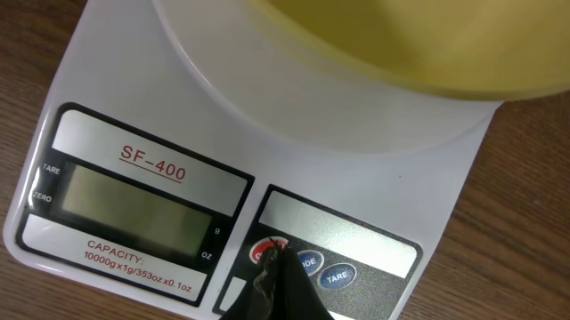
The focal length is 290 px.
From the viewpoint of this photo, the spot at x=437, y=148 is 111 mm away.
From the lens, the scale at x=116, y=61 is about 94 mm away.
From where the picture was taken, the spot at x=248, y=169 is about 103 mm away.
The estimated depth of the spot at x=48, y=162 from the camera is 97 mm.
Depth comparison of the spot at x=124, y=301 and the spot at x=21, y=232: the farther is the spot at x=124, y=301.
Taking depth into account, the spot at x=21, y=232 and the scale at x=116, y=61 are 68 mm apart.
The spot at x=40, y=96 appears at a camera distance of 112 mm.
